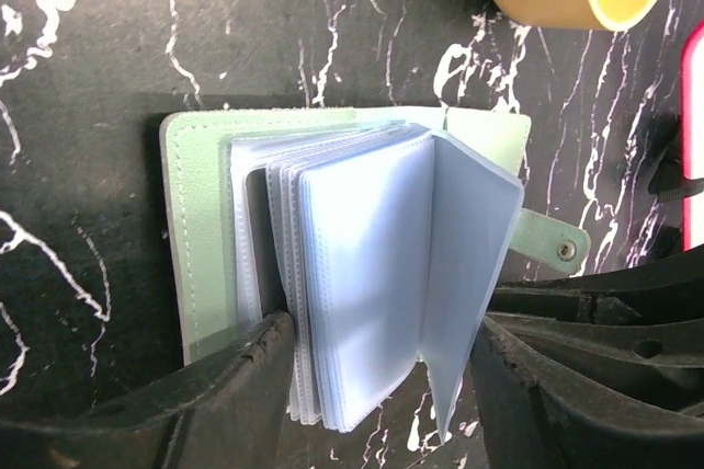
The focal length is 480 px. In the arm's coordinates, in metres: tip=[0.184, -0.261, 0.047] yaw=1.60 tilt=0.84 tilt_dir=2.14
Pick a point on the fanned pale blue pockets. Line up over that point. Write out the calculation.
Fanned pale blue pockets: at (372, 263)
Where the gripper would land: (368, 316)
Offset right in the image ≈ 0.002 m
Offset up in the image ≈ 0.017 m
Image right, in the arm's axes = (cos(yaw), sin(yaw)) = (cos(1.60), sin(1.60)) = (-0.029, 1.000)
Image up, in the arm's axes = (-sin(yaw), cos(yaw)) = (-1.000, -0.029)
Move = offset right × image right + offset up × image up = 0.002 × (-0.029, 1.000) + 0.017 × (-1.000, -0.029) = (-0.017, 0.002) m
Target = tip + move = (0.184, -0.261) + (-0.017, 0.002) = (0.167, -0.259) m
Distance to move = √((-0.017)² + 0.002²) = 0.017 m
Lined up before moving (within 0.02 m)? 0.017 < 0.02, so yes
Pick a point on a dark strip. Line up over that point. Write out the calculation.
Dark strip: at (253, 240)
Where the gripper would land: (368, 316)
Offset right in the image ≈ -0.028 m
Offset up in the image ≈ 0.030 m
Image right, in the arm's axes = (cos(yaw), sin(yaw)) = (cos(1.60), sin(1.60)) = (-0.029, 1.000)
Image up, in the arm's axes = (-sin(yaw), cos(yaw)) = (-1.000, -0.029)
Move = offset right × image right + offset up × image up = -0.028 × (-0.029, 1.000) + 0.030 × (-1.000, -0.029) = (-0.029, -0.029) m
Target = tip + move = (0.184, -0.261) + (-0.029, -0.029) = (0.155, -0.290) m
Distance to move = √((-0.029)² + (-0.029)²) = 0.041 m
Lined up before moving (within 0.02 m)? 0.041 ≥ 0.02, so no
